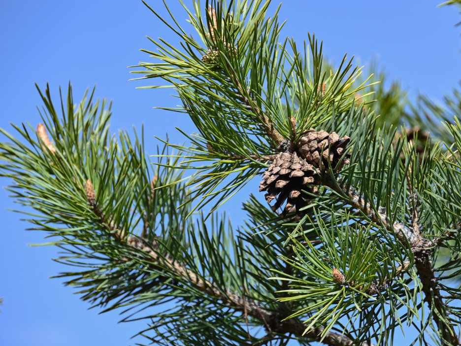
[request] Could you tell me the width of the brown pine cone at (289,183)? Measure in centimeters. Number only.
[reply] 4.0
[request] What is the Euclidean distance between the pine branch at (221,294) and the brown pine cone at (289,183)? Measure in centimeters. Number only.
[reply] 16.4
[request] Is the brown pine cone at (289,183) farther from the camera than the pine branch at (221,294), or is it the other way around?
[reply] pine branch
